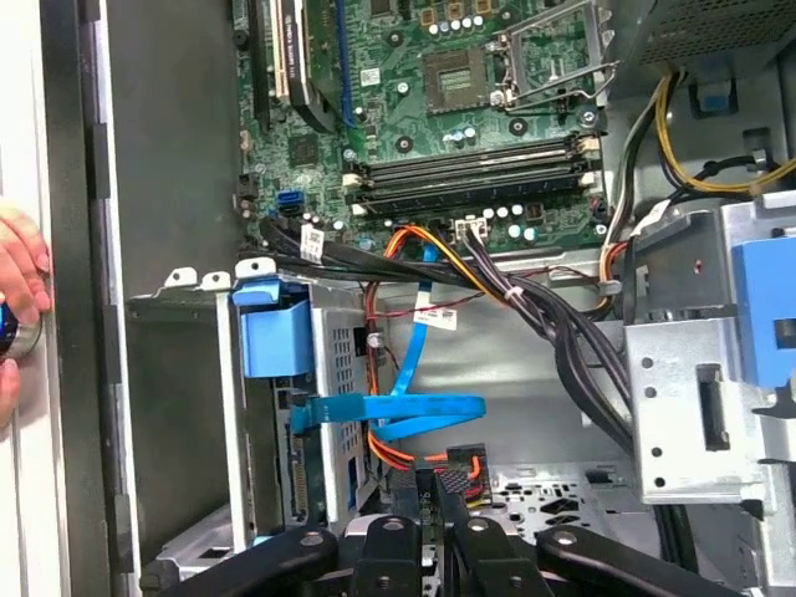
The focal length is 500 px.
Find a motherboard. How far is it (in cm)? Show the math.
Pixel: (445, 117)
Endpoints: (241, 126), (600, 126)
Apparent size = 600 − 241 = 359 px
Real size ≈ 24.5 cm
Depth = focal length × real size / apparent size = 500 × 24.5 / 359 = 34.1 cm
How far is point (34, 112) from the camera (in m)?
0.415
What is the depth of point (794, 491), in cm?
15.5
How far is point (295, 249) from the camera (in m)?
0.278
